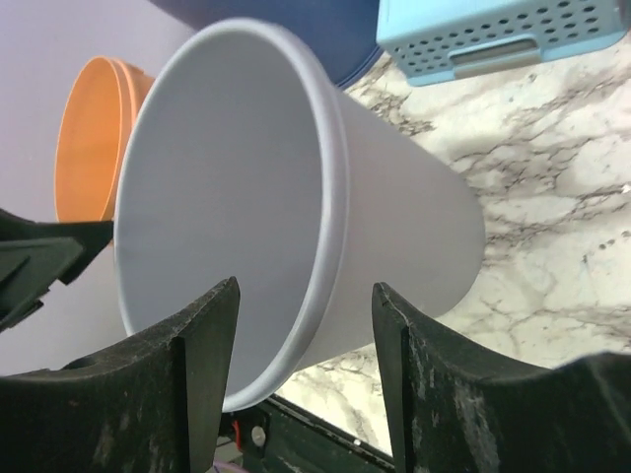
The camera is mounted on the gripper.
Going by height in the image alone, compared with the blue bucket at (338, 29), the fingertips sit lower.
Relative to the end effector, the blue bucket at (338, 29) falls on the right.
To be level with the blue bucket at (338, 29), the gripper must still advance 0.391 meters.
